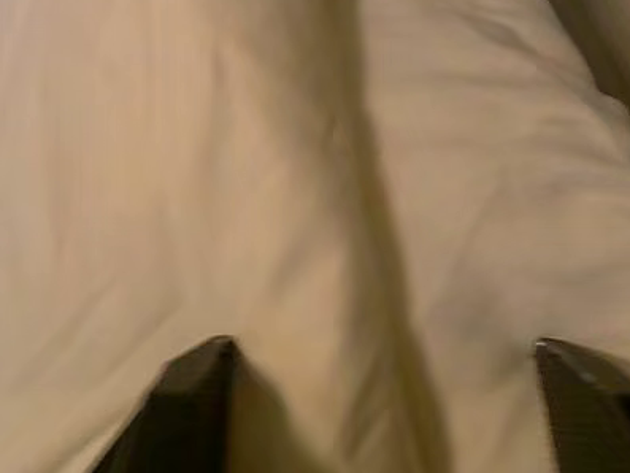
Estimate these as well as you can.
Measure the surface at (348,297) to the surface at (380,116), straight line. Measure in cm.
about 4.5 cm
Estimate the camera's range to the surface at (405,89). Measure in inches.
about 5.5 in
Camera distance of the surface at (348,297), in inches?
about 4.2 in
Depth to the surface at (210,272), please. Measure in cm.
about 11.9 cm
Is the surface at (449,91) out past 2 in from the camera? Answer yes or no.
yes
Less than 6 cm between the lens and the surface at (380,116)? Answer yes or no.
no
